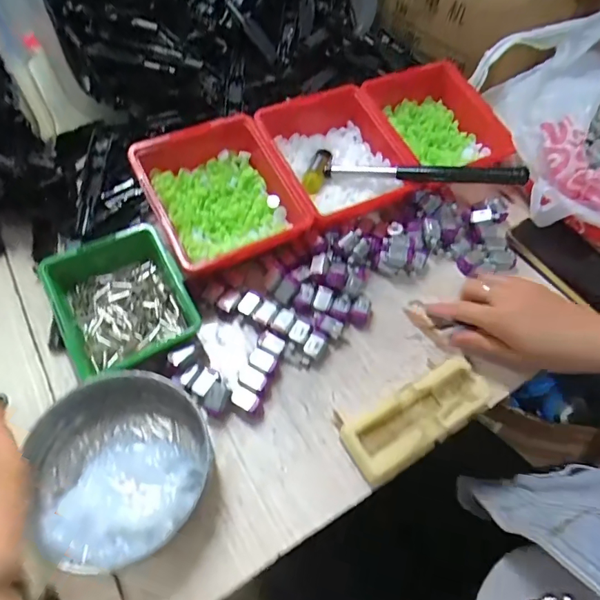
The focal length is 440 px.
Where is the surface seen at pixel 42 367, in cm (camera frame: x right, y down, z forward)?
(-24.2, 6.4, 41.0)

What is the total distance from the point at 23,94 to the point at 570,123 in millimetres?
619

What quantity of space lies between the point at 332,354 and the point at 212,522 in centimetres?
18.2

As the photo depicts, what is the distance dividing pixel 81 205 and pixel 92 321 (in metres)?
0.159

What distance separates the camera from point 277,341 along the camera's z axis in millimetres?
419

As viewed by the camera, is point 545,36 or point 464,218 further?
point 545,36

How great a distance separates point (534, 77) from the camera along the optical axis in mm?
561

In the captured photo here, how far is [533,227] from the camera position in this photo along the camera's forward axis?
0.511 meters

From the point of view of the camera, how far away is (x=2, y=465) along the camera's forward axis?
235 millimetres

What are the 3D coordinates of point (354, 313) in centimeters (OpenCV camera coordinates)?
(5.4, 1.3, 43.3)

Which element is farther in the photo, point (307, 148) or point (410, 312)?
point (307, 148)

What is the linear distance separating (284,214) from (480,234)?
8.93 inches

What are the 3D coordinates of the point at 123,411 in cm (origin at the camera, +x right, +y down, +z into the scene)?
(-15.6, 9.9, 38.6)

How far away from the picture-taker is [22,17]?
0.468 meters

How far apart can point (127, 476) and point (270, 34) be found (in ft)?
2.013

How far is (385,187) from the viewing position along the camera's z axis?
0.511 metres

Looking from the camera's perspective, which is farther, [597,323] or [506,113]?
[506,113]

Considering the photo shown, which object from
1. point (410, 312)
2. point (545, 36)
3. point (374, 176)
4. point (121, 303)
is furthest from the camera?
point (545, 36)

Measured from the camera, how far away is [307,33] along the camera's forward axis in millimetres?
644

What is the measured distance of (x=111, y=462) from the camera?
0.350m

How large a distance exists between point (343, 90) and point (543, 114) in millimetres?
295

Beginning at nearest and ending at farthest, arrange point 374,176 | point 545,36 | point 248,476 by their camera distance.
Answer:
point 248,476
point 374,176
point 545,36

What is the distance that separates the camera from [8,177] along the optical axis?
447 millimetres
